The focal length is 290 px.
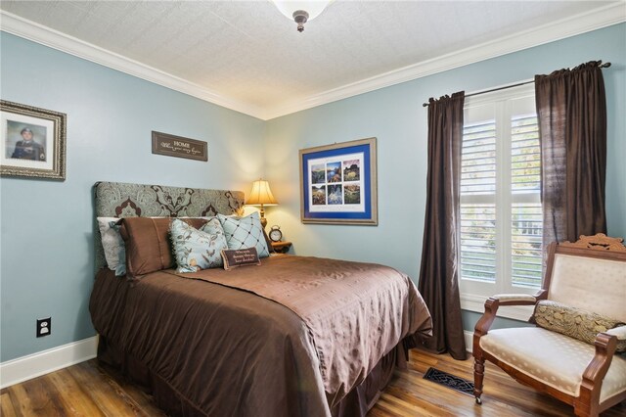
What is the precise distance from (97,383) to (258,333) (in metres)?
1.69

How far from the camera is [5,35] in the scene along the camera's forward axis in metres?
2.07

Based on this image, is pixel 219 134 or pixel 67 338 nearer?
pixel 67 338

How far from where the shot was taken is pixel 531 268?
7.54 feet

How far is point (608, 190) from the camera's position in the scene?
202 centimetres

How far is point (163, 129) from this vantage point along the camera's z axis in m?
2.94

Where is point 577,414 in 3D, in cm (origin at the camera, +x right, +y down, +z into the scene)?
(125, 97, 139)

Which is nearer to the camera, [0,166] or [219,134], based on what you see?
[0,166]

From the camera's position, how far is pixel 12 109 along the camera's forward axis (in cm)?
208

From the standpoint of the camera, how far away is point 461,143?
99.4 inches

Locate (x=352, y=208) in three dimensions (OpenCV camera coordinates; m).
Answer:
(0.44, -0.01, 3.25)

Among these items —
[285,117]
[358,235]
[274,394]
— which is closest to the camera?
[274,394]

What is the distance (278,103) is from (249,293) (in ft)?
9.25

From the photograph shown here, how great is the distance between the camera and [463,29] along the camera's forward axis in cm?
226

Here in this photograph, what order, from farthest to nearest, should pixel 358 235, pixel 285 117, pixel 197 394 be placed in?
1. pixel 285 117
2. pixel 358 235
3. pixel 197 394

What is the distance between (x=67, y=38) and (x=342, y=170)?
2636 millimetres

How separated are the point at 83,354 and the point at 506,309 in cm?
346

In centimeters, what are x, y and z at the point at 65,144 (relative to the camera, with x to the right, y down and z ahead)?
(-194, -50, 230)

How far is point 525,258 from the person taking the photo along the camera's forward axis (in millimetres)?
2322

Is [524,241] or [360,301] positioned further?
[524,241]

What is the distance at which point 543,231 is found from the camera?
7.18ft

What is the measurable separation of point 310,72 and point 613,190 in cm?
259

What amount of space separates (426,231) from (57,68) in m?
3.32
